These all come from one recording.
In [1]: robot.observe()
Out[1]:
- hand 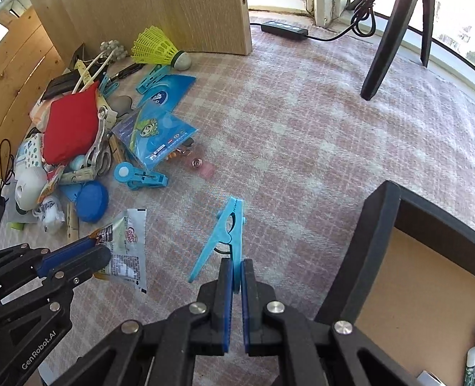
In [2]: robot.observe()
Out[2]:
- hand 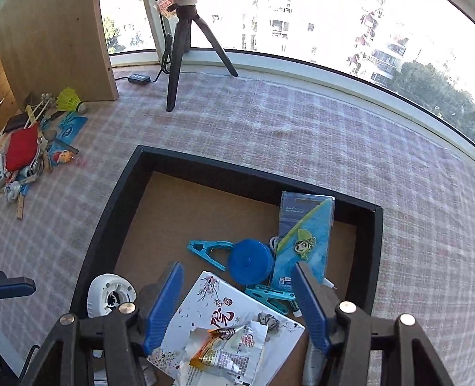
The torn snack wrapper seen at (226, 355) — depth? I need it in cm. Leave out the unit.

15.4

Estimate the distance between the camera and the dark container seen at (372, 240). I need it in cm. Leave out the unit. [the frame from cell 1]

10.8

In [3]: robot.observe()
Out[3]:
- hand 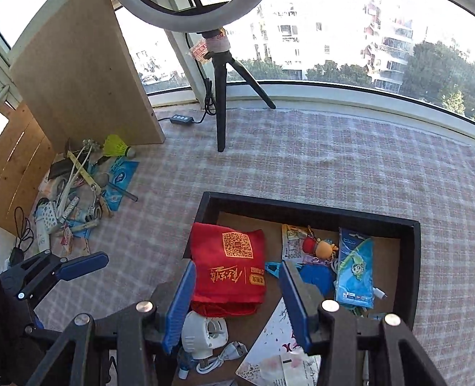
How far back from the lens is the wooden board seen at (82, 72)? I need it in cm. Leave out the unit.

33.8

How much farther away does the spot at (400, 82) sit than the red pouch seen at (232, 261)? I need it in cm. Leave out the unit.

7.9

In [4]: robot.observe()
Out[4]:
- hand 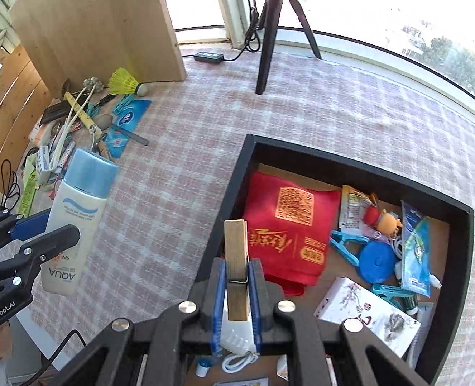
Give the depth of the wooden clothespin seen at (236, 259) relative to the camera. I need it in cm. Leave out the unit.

11.3

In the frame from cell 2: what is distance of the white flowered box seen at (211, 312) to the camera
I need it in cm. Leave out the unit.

18.5

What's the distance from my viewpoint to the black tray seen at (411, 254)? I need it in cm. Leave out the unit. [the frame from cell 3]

21.5

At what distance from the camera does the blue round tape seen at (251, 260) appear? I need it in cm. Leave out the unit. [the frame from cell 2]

22.7

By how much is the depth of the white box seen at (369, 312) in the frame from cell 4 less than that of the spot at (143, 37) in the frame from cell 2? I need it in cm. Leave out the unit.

23.7

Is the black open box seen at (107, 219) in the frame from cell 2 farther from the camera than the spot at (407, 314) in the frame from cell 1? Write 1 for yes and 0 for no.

1

